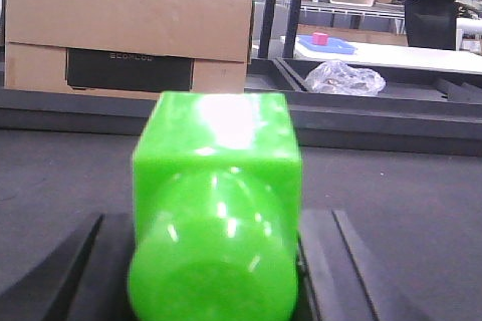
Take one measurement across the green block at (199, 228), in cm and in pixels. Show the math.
Actual size ≈ 3.0 cm
Endpoints: (134, 228), (298, 230)
Apparent size = √((298 − 134)² + (230 − 228)²) = 164 px
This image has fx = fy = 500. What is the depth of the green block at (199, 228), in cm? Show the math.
Distance from the camera = focal length × actual size ÷ apparent size = 500 × 3.0 ÷ 164 = 9.1 cm
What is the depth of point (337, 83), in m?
1.660
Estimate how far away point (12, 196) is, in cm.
71.3
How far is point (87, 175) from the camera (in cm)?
79.8
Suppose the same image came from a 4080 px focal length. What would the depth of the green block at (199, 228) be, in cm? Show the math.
Distance from the camera = focal length × actual size ÷ apparent size = 4080 × 3.0 ÷ 164 = 74.6 cm
